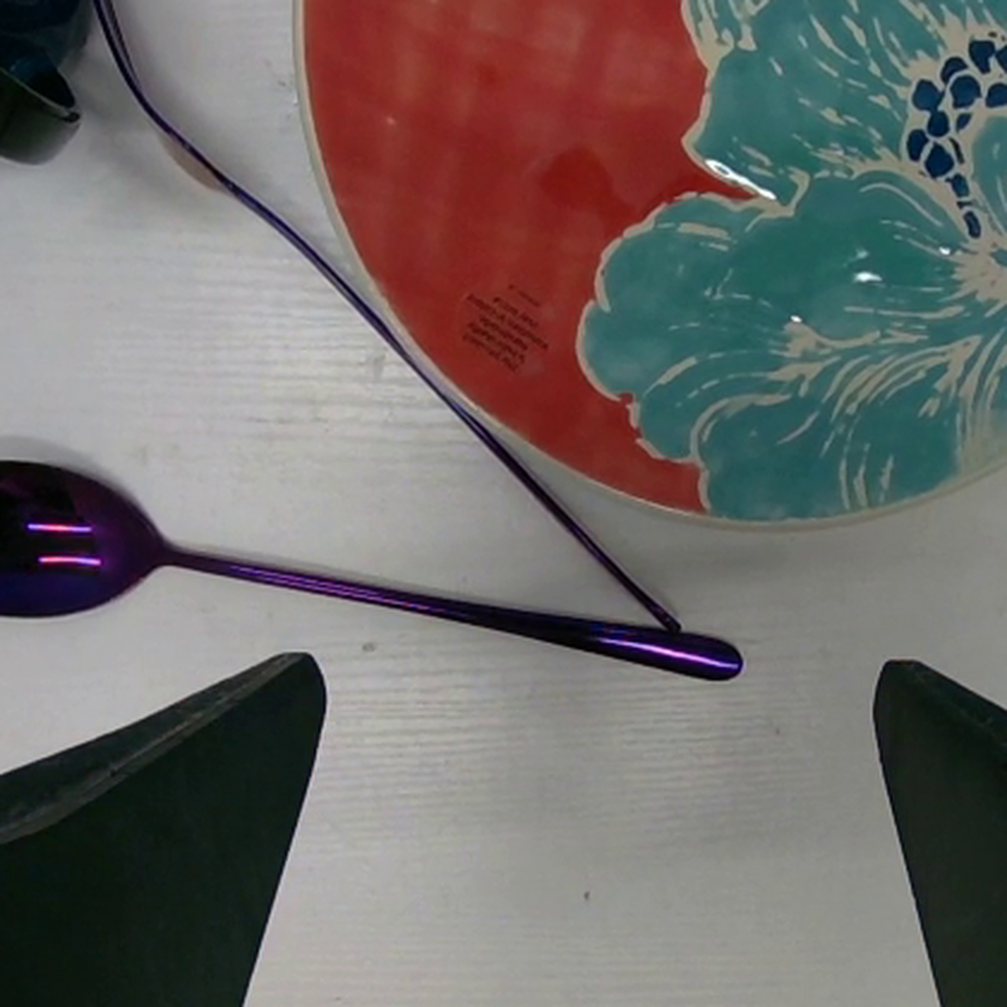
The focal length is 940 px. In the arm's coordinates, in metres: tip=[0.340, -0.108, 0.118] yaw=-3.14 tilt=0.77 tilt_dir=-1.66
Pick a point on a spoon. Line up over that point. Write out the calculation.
Spoon: pixel (1, 538)
Spot straight below the gripper: (581, 589)
Gap right in the image ≈ -0.136 m
Gap up in the image ≈ 0.016 m
Image right, in the arm's axes = (cos(yaw), sin(yaw)) = (cos(-3.14), sin(-3.14)) = (-1.000, -0.002)
Image up, in the arm's axes = (-sin(yaw), cos(yaw)) = (0.002, -1.000)
Move = gap right × image right + gap up × image up = -0.136 × (-1.000, -0.002) + 0.016 × (0.002, -1.000) = (0.136, -0.016) m
New position = tip + move = (0.340, -0.108) + (0.136, -0.016) = (0.476, -0.124) m
Length of the move = √(0.136² + (-0.016)²) = 0.137 m
Lined up to begin with (within 0.02 m)? 0.137 ≥ 0.02, so no
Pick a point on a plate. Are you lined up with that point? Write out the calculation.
Plate: pixel (778, 250)
Spot straight below the gripper: (581, 589)
Gap right in the image ≈ 0.047 m
Gap up in the image ≈ 0.085 m
Image right, in the arm's axes = (cos(yaw), sin(yaw)) = (cos(-3.14), sin(-3.14)) = (-1.000, -0.002)
Image up, in the arm's axes = (-sin(yaw), cos(yaw)) = (0.002, -1.000)
Move = gap right × image right + gap up × image up = 0.047 × (-1.000, -0.002) + 0.085 × (0.002, -1.000) = (-0.047, -0.085) m
New position = tip + move = (0.340, -0.108) + (-0.047, -0.085) = (0.293, -0.193) m
Length of the move = √((-0.047)² + (-0.085)²) = 0.097 m
Lined up (within 0.02 m)? 0.097 ≥ 0.02, so no
